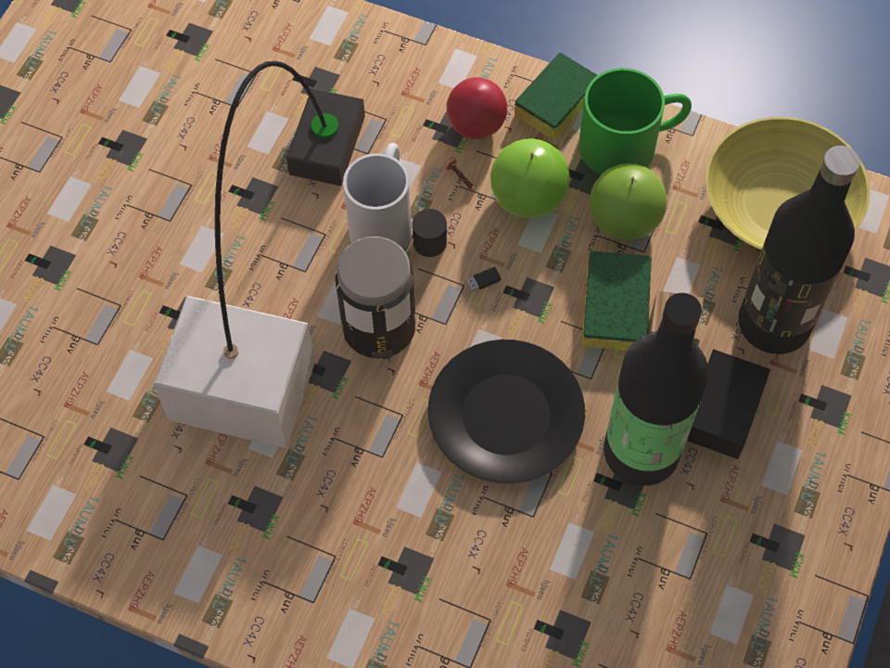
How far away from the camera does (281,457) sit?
1.49 m

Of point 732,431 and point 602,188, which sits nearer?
point 732,431

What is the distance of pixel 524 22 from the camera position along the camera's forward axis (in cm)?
261.7

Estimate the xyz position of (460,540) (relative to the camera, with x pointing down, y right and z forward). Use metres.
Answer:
(0.199, 0.015, 1.454)

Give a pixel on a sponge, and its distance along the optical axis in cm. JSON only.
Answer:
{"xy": [554, 96], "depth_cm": 165.4}

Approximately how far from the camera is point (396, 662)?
4.596 feet

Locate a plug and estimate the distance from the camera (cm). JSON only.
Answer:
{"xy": [483, 279], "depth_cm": 157.2}

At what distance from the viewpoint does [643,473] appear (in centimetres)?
144.9

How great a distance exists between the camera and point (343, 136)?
63.79 inches

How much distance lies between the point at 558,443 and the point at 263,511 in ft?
0.97

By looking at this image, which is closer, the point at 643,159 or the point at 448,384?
the point at 448,384

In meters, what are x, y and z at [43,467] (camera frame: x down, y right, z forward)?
(0.131, -0.397, 1.490)

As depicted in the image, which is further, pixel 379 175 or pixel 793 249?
pixel 379 175

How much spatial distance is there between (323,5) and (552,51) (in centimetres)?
90.9

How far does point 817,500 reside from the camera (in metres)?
1.47

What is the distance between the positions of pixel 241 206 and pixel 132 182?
4.91 inches

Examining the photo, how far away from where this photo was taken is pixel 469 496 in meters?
1.47

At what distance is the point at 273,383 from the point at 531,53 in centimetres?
130.9

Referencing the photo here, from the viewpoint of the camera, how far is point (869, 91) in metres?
2.55
